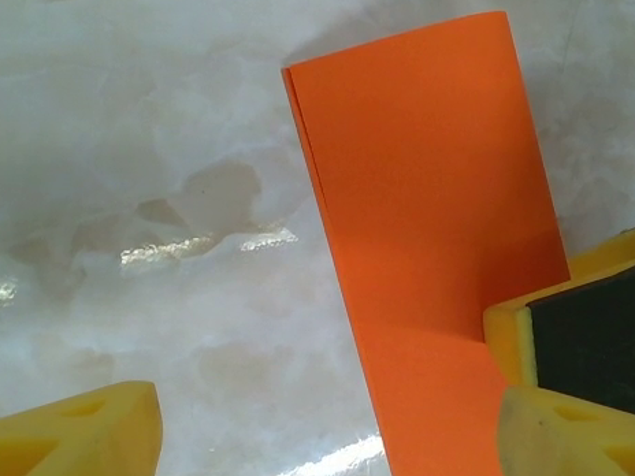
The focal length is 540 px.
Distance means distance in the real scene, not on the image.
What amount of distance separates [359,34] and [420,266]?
88mm

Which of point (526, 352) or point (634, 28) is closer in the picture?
point (526, 352)

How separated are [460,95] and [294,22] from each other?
0.06 meters

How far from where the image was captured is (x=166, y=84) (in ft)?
0.55

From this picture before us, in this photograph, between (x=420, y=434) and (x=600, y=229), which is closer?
(x=420, y=434)

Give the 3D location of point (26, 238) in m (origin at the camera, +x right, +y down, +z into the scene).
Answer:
(-0.080, 0.000, 0.150)

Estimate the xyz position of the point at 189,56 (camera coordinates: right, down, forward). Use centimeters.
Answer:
(-4.1, -5.8, 16.9)

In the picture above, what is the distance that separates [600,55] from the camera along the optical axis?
0.822 ft

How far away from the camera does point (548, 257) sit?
0.19 metres

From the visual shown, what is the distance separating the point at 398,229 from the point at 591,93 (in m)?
0.14

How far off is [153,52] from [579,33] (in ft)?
0.64

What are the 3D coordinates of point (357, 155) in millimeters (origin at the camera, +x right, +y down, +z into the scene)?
(14, -28, 182)

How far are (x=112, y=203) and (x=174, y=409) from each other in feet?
0.21

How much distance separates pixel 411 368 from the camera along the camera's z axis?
190 millimetres

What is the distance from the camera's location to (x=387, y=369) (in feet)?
0.62

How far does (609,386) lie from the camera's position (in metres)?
0.13

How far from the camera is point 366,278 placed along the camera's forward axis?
186mm

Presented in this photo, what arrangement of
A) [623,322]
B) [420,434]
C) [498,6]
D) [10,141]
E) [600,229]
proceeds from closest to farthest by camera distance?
[623,322] < [10,141] < [420,434] < [498,6] < [600,229]

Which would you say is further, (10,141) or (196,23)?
(196,23)

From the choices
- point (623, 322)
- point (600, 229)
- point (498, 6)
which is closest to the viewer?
point (623, 322)

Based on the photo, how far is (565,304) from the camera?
136 mm

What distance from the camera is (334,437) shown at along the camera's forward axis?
0.19 meters

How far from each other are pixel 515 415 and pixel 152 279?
0.370 ft
